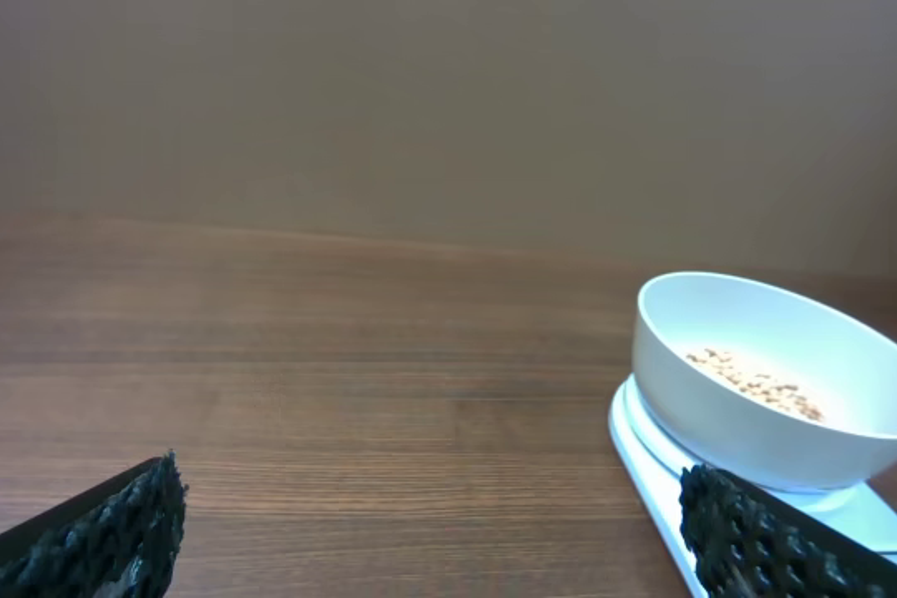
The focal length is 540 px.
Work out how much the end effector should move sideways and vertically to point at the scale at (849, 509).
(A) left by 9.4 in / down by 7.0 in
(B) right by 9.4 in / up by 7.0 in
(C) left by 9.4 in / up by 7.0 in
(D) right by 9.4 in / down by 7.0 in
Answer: (D) right by 9.4 in / down by 7.0 in
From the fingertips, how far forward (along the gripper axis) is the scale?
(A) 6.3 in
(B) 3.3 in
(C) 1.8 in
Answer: (A) 6.3 in
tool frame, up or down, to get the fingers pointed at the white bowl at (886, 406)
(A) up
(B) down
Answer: (B) down
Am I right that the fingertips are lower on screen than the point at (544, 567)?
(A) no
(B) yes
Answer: (A) no
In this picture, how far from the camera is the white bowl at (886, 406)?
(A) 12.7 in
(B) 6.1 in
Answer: (A) 12.7 in
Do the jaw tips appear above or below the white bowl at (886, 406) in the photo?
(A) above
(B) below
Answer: (B) below
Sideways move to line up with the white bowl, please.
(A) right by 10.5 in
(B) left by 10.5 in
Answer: (A) right by 10.5 in
